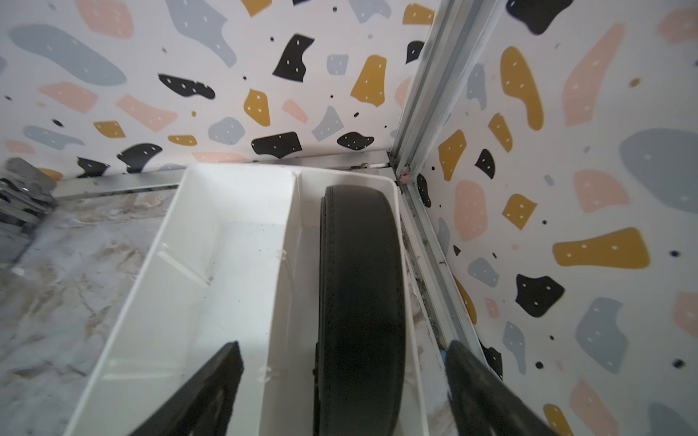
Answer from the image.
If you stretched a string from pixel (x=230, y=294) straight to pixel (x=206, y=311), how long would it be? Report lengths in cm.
2.2
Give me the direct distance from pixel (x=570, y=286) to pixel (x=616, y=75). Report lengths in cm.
12.7
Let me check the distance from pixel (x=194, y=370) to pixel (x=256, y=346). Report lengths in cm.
4.7
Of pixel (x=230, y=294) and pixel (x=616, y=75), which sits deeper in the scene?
pixel (x=230, y=294)
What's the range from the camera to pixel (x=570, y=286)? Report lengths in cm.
17.5
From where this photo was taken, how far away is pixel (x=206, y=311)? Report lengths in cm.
20.6
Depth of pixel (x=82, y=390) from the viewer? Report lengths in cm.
17.5
